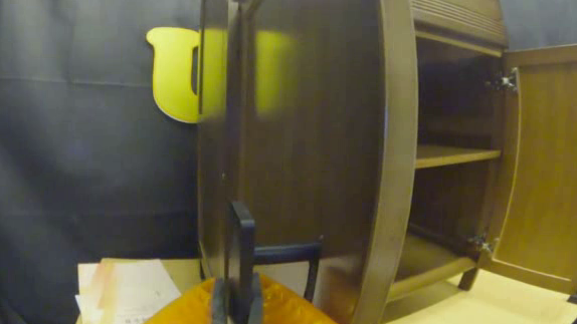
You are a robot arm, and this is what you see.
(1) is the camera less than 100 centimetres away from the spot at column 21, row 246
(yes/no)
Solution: yes
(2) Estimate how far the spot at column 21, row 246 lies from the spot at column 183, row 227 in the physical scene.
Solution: 48 centimetres
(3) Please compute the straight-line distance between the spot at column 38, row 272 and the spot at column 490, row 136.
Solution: 119 centimetres
